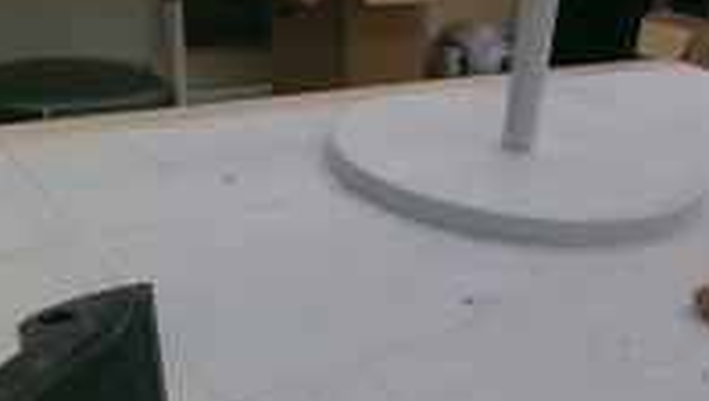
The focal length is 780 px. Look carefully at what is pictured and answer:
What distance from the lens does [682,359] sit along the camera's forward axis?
10.41 inches

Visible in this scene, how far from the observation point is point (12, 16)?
194.7 cm

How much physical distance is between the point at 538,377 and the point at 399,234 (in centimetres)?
11.7

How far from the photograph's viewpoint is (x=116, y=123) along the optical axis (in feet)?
1.55

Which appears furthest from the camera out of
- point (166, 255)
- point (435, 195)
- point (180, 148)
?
point (180, 148)

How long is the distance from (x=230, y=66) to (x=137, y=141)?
240.3cm

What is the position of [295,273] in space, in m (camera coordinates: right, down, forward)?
(-0.022, 0.029, 0.312)

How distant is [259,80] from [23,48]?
981 mm

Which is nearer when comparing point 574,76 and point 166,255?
point 166,255

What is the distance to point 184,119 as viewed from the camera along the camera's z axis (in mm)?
486

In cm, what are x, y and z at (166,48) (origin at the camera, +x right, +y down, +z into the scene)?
(-44.2, -36.1, 199.4)

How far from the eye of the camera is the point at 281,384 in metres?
0.24

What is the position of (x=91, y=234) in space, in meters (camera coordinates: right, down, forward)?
(-0.107, 0.015, 0.337)

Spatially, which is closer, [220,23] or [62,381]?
[62,381]

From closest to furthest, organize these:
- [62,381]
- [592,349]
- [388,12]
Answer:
[62,381], [592,349], [388,12]

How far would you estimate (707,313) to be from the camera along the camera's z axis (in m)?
0.29

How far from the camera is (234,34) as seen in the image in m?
2.76

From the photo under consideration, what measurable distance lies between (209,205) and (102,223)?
4.7cm

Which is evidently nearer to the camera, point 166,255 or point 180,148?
point 166,255

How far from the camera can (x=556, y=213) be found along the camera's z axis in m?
0.35

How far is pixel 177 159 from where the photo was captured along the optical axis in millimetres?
422

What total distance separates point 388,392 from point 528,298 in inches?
3.37

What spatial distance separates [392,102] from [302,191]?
0.465 feet
